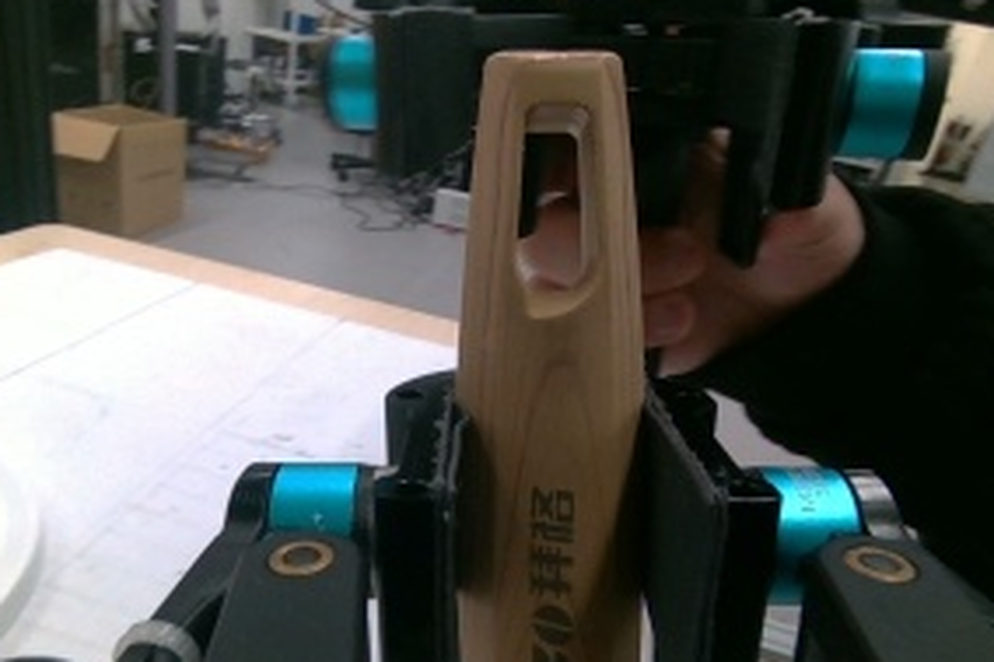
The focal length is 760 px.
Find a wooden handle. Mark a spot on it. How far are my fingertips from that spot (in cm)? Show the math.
Where the fingertips would meet: at (539, 444), depth ≈ 11.2 cm
Wooden handle: at (547, 341), depth ≈ 7.9 cm
Forward = object depth - fingertip depth = 7.9 - 11.2 = -3.3 cm
Right of the fingertips ≈ -0.2 cm
Down from the fingertips ≈ -1.3 cm
Straight-line distance = √(forward² + right² + down²) = √((-3.3)² + (-0.2)² + (-1.3)²) = 3.6 cm
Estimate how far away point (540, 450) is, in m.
0.079
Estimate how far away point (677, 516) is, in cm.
7.4
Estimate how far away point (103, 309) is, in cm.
53.0
